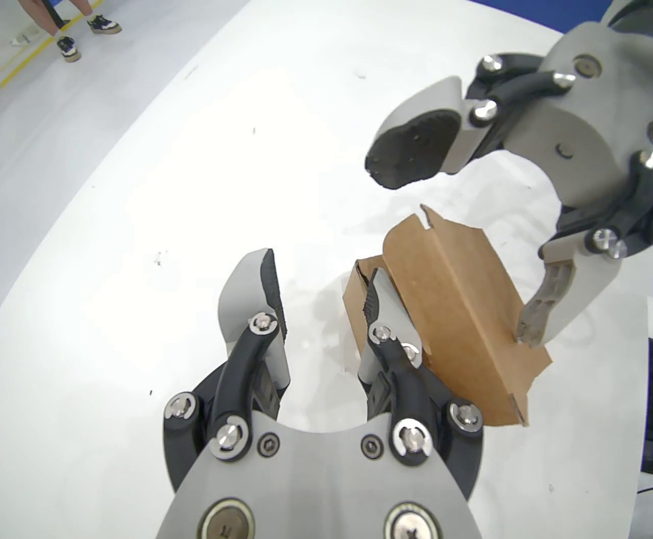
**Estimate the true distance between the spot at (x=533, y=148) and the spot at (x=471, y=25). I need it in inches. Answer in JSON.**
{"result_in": 17}

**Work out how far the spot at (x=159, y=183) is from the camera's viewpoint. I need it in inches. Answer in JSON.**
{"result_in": 10}

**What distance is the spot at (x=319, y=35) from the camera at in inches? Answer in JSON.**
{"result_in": 13}

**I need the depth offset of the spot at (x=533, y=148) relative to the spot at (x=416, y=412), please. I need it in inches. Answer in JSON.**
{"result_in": 2}

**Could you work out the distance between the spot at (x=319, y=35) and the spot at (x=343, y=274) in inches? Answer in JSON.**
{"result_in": 14}

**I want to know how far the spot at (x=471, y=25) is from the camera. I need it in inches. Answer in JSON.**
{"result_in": 14}

